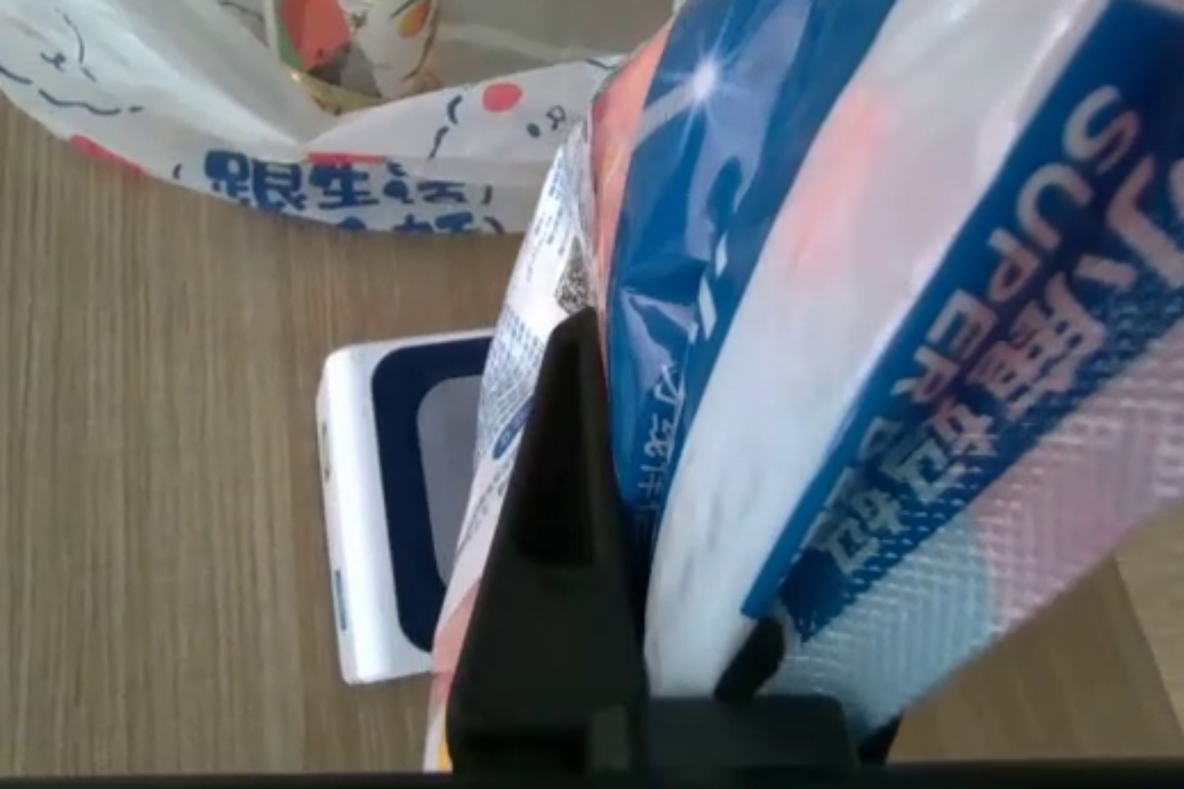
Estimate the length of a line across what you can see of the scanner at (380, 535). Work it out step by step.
Real size: about 9.4 cm
Edge pixels: (360, 685), (407, 338)
Apparent size = sqrt((407 - 360)^2 + (685 - 338)^2) = 350 px
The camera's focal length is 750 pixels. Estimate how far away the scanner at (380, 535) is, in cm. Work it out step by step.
Distance = focal length * real size / apparent size = 750 * 9.4 / 350 = 20.1 cm
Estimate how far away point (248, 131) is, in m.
0.203
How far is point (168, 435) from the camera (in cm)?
24.4
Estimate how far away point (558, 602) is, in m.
0.073
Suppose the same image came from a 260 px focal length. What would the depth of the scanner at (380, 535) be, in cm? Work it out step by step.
Distance = focal length * real size / apparent size = 260 * 9.4 / 350 = 7.0 cm
